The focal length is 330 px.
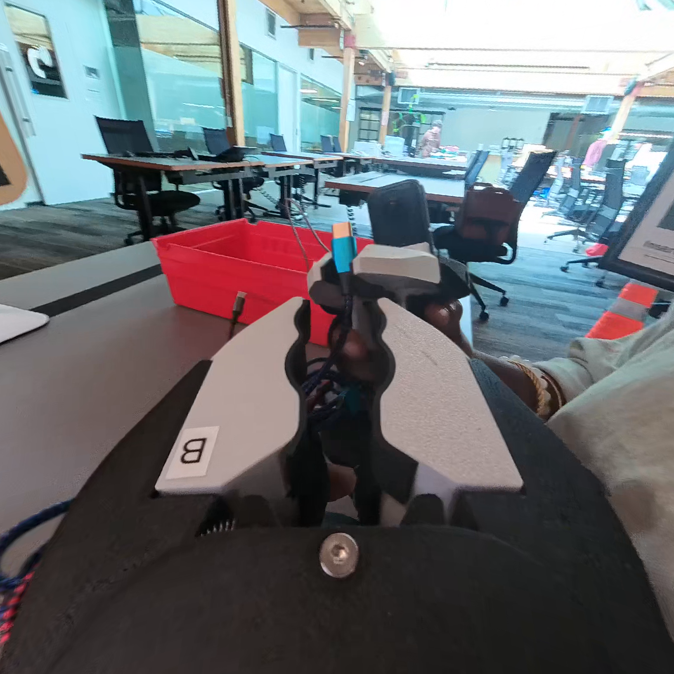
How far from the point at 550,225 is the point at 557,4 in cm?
330.2

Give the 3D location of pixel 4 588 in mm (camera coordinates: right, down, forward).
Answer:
(-184, 138, 194)

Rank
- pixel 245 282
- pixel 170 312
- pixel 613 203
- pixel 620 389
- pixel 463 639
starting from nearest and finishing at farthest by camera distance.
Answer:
1. pixel 463 639
2. pixel 620 389
3. pixel 245 282
4. pixel 170 312
5. pixel 613 203

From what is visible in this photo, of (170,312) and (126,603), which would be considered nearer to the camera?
(126,603)

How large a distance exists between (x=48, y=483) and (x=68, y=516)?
268mm

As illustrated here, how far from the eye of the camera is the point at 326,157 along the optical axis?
14.686 ft

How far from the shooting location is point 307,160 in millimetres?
3927

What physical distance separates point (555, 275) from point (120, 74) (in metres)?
6.070

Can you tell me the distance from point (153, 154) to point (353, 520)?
3.168 meters

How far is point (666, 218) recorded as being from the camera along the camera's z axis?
53.8 cm

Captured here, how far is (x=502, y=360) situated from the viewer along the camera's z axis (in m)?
0.302

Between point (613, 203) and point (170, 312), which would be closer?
point (170, 312)

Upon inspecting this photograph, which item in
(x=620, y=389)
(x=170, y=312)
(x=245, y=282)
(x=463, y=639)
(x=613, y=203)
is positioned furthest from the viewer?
(x=613, y=203)

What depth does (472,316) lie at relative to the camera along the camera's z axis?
86.66 inches

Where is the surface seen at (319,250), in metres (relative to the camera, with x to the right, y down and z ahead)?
(-0.028, -0.160, 0.594)

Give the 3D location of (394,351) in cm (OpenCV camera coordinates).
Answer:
(1.7, 0.4, 9.6)

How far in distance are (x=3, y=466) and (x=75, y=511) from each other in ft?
0.986

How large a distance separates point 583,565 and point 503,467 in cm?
1.8

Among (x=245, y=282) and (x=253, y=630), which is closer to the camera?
(x=253, y=630)

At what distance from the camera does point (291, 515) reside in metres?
0.227

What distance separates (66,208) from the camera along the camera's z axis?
161.35 inches

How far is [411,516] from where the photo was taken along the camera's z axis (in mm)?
58

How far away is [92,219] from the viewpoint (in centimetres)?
371.8
